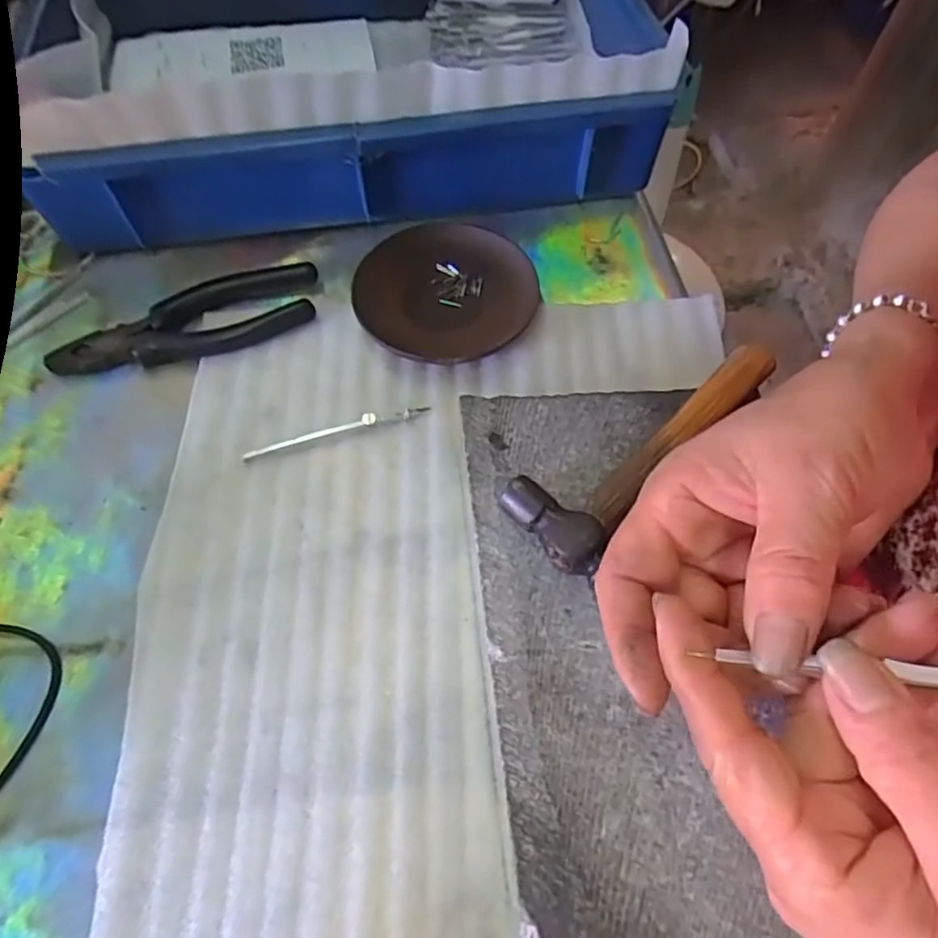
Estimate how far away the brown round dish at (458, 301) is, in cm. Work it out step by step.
Opposite edges: (351, 292), (541, 292)
Physical size parallel to the image plane ≈ 12.0 cm
Apparent size = 541 - 351 = 190 px
Focal length ≈ 640 px
Distance = focal length × physical size / apparent size = 640 × 12.0 / 190 = 40.4 cm
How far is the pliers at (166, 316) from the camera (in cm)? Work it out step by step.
Opposite edges: (48, 353), (314, 286)
Physical size parallel to the image plane ≈ 17.0 cm
Apparent size = √((314 - 48)² + (353 - 286)²) = 274 px
Distance = focal length × physical size / apparent size = 640 × 17.0 / 274 = 39.7 cm
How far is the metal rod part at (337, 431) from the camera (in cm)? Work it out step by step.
Opposite edges: (243, 455), (430, 407)
Physical size parallel to the image plane ≈ 11.2 cm
Apparent size = √((430 - 243)² + (455 - 407)²) = 193 px
Distance = focal length × physical size / apparent size = 640 × 11.2 / 193 = 37.1 cm
